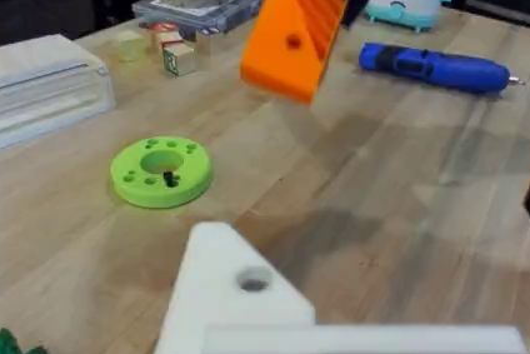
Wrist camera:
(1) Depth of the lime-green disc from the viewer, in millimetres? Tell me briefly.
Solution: About 391mm.
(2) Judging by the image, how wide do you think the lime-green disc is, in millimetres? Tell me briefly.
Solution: Maybe 83mm.
